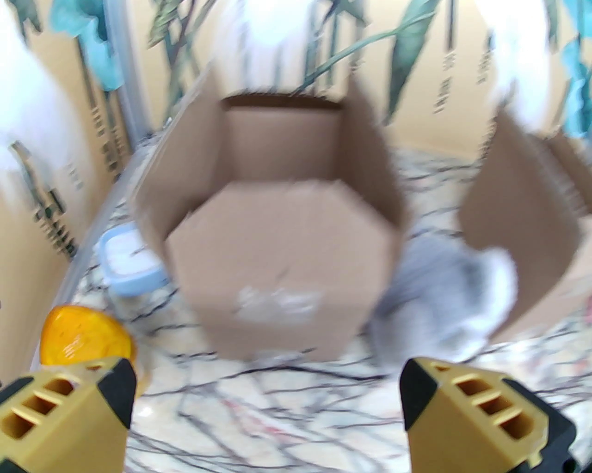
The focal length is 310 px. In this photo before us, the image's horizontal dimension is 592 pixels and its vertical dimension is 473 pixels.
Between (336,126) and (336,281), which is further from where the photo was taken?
(336,126)

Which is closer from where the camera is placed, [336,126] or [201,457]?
[201,457]

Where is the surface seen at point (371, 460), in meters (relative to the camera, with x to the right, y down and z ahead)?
(0.104, 0.235, 0.224)

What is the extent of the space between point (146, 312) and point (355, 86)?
33.3cm

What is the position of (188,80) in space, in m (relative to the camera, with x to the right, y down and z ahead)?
(-0.158, -0.289, 0.545)

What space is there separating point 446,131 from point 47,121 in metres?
0.739

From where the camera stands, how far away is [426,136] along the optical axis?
1.880ft

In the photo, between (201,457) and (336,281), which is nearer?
(336,281)

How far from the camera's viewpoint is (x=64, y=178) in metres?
0.407

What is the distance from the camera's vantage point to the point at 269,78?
532 mm

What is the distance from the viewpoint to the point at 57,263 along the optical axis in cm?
40.3

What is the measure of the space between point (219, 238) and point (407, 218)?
9.4cm

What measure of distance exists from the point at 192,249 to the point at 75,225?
40.6cm

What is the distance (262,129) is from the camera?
330 millimetres

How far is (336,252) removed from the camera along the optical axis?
15.2cm

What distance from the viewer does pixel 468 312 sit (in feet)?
0.647

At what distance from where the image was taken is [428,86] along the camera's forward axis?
48.7 cm

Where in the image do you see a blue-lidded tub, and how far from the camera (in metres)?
(126, 258), 0.350 metres
